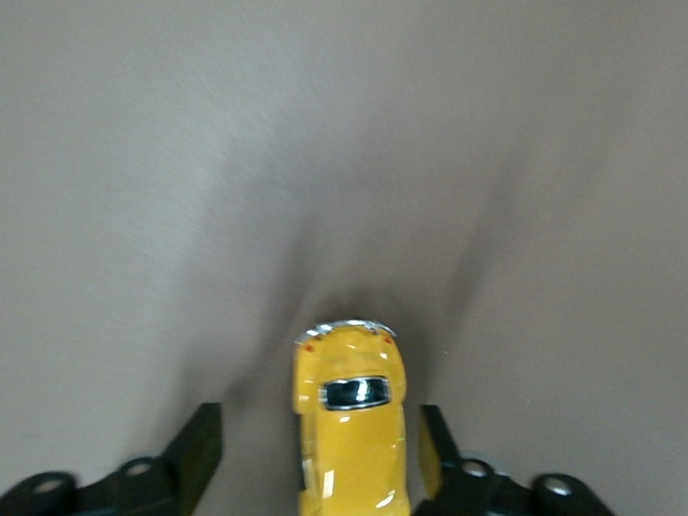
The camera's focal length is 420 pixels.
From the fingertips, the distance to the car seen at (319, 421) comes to 1.8 cm.
